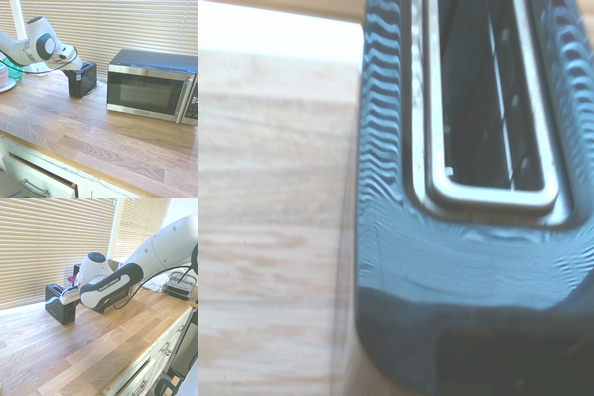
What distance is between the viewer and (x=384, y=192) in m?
0.134

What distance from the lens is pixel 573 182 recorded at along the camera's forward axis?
0.479ft

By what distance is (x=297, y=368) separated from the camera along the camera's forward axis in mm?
244

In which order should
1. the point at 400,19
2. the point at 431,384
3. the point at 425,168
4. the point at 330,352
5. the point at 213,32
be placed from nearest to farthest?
the point at 431,384 < the point at 425,168 < the point at 400,19 < the point at 330,352 < the point at 213,32

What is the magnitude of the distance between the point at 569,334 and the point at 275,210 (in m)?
0.202

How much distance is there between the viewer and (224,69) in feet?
1.108

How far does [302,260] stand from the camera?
0.900 ft

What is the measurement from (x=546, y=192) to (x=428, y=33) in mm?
69

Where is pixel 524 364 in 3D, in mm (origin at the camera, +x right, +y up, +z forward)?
(31, -40, 120)

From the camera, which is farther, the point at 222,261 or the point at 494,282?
the point at 222,261

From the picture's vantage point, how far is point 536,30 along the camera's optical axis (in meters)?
0.180

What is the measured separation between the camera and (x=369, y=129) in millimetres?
145

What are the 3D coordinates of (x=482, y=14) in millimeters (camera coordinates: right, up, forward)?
(37, 77, 210)

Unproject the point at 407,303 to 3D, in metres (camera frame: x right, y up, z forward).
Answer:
(0.003, -0.025, 0.117)

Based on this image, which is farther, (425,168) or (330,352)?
(330,352)

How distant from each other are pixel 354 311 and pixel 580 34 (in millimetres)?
130

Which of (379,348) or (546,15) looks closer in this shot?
(379,348)

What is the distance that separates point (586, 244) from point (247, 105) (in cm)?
25.1

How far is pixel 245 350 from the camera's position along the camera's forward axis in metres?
0.246

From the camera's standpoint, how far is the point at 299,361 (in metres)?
0.246

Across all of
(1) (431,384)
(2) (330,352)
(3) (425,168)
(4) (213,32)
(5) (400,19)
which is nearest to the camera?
(1) (431,384)

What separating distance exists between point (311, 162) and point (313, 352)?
0.377 feet

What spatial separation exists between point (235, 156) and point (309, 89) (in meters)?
0.072
